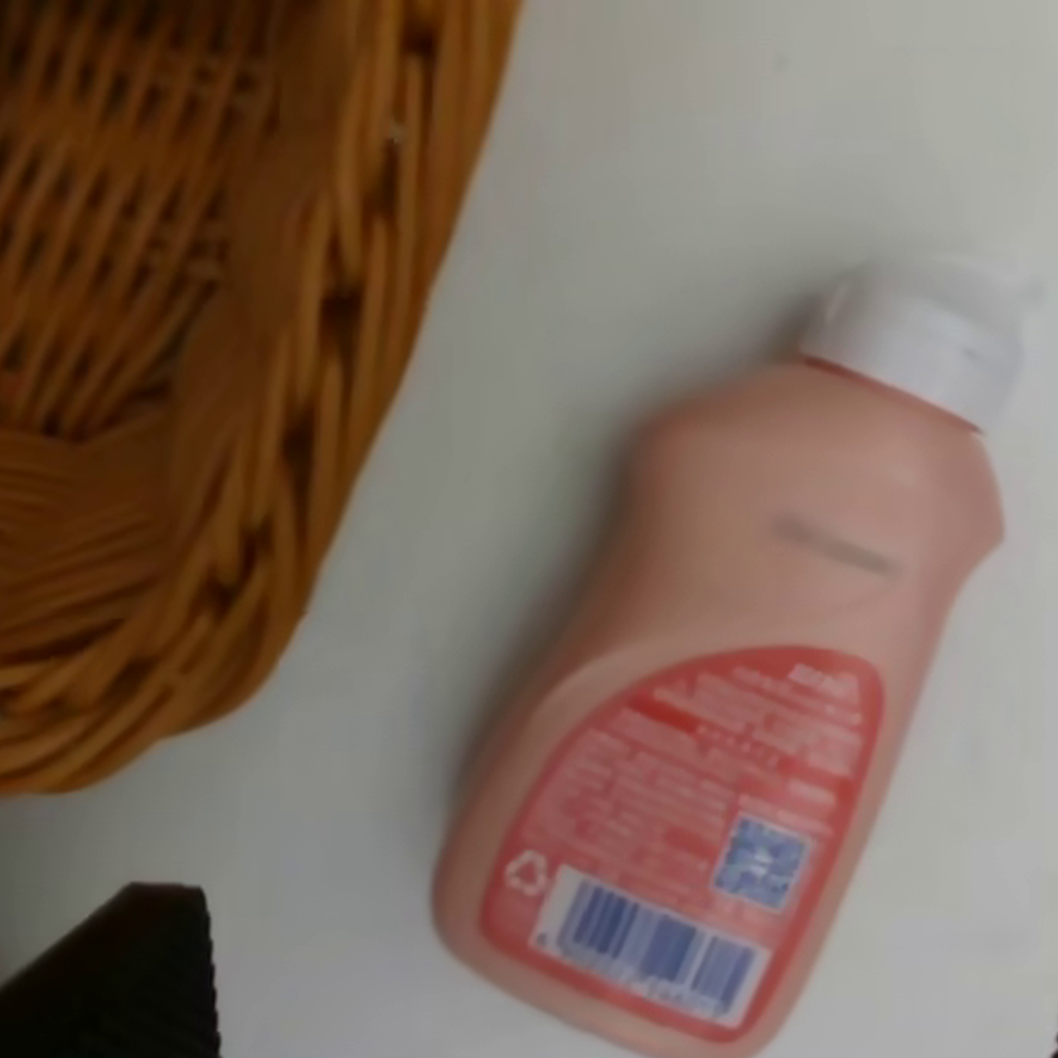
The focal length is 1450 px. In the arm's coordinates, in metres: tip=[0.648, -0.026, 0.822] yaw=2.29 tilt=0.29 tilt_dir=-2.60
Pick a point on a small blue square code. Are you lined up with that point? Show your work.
Small blue square code: pixel (758, 851)
Where the gripper would land: (600, 768)
Error right in the image ≈ 0.020 m
Error up in the image ≈ -0.011 m
Image right, in the arm's axes = (cos(yaw), sin(yaw)) = (cos(2.29), sin(2.29)) = (-0.659, 0.752)
Image up, in the arm's axes = (-sin(yaw), cos(yaw)) = (-0.752, -0.659)
Move = error right · image right + error up · image up = 0.020 · (-0.659, 0.752) + (-0.011) · (-0.752, -0.659) = (-0.005, 0.022) m
New position = tip + move = (0.648, -0.026) + (-0.005, 0.022) = (0.643, -0.004) m
Distance to move = √((-0.005)² + 0.022²) = 0.023 m
Lined up (within 0.02 m)? 0.023 ≥ 0.02, so no
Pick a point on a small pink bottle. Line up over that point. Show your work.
Small pink bottle: pixel (741, 720)
Where the gripper would land: (600, 768)
Error right in the image ≈ 0.017 m
Error up in the image ≈ 0.006 m
Image right, in the arm's axes = (cos(yaw), sin(yaw)) = (cos(2.29), sin(2.29)) = (-0.659, 0.752)
Image up, in the arm's axes = (-sin(yaw), cos(yaw)) = (-0.752, -0.659)
Move = error right · image right + error up · image up = 0.017 · (-0.659, 0.752) + 0.006 · (-0.752, -0.659) = (-0.016, 0.009) m
New position = tip + move = (0.648, -0.026) + (-0.016, 0.009) = (0.632, -0.017) m
Distance to move = √((-0.016)² + 0.009²) = 0.018 m
Already lined up (within 0.02 m)? 0.018 < 0.02, so yes
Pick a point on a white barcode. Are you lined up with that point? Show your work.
White barcode: pixel (655, 939)
Where the gripper would land: (600, 768)
Error right in the image ≈ 0.007 m
Error up in the image ≈ -0.022 m
Image right, in the arm's axes = (cos(yaw), sin(yaw)) = (cos(2.29), sin(2.29)) = (-0.659, 0.752)
Image up, in the arm's axes = (-sin(yaw), cos(yaw)) = (-0.752, -0.659)
Move = error right · image right + error up · image up = 0.007 · (-0.659, 0.752) + (-0.022) · (-0.752, -0.659) = (0.012, 0.020) m
New position = tip + move = (0.648, -0.026) + (0.012, 0.020) = (0.660, -0.006) m
Distance to move = √(0.012² + 0.020²) = 0.023 m
Lined up (within 0.02 m)? 0.023 ≥ 0.02, so no
